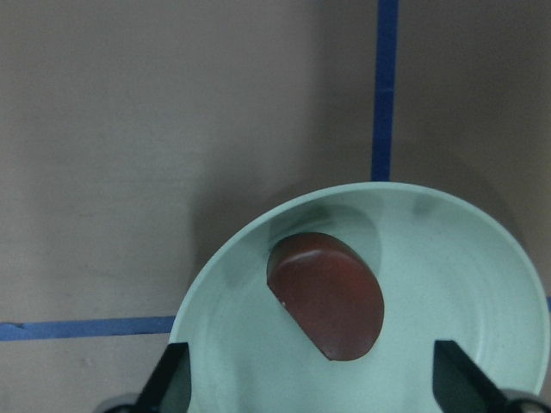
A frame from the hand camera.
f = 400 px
Q1. Quick one: depth of point column 485, row 387, in cm?
A1. approx. 11.2 centimetres

Q2. What's the distance from my viewpoint to point column 515, row 278, in cm?
A2. approx. 20.4 centimetres

Q3. How far is point column 327, row 374 beyond point column 429, row 15 as seen from the camera, in cm?
A3. approx. 3.8 centimetres

Q4. depth of point column 420, row 149
I need it in cm.
A4. approx. 20.5 centimetres

